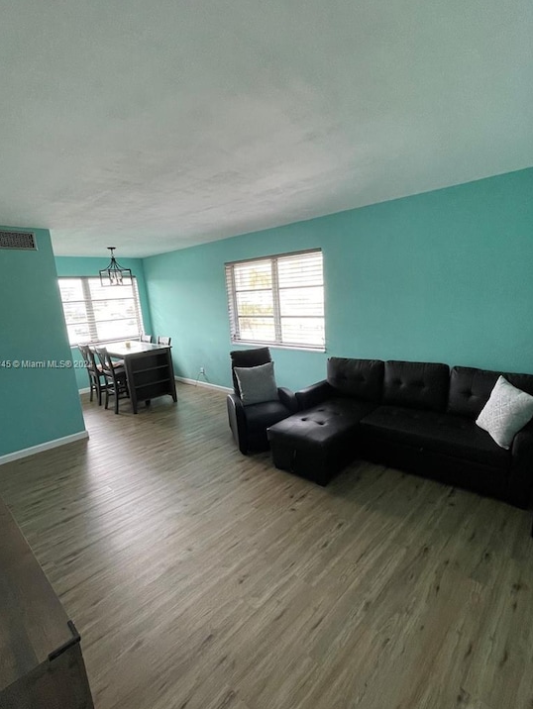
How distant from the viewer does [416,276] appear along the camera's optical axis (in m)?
3.36

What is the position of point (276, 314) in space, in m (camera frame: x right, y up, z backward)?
(0.18, 0.60, -4.93)

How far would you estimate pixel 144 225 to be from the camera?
412cm

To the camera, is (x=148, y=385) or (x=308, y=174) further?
(x=148, y=385)

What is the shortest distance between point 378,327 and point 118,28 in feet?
10.7

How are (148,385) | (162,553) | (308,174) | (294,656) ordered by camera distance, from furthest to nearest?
(148,385), (308,174), (162,553), (294,656)

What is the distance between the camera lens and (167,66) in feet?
4.35

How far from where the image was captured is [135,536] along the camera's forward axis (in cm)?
240

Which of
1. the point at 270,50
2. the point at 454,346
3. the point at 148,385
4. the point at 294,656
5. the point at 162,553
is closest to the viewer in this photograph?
the point at 270,50

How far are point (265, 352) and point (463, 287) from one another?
2.38 metres

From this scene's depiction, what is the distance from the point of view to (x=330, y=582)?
1842mm

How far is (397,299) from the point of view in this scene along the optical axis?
11.6ft

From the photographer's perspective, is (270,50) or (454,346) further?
(454,346)

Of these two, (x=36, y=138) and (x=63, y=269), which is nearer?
(x=36, y=138)

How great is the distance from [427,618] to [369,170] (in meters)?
2.98

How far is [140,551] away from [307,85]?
9.43 feet

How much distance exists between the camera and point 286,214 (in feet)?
12.8

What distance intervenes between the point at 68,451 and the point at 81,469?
2.17 feet

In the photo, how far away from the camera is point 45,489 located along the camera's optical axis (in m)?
3.16

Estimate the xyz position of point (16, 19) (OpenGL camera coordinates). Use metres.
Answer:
(-0.78, 1.05, -1.09)

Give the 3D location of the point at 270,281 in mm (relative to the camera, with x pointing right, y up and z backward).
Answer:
(85, 1085, -4904)

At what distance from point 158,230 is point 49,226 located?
3.96 feet

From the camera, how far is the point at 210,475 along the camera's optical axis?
314 centimetres
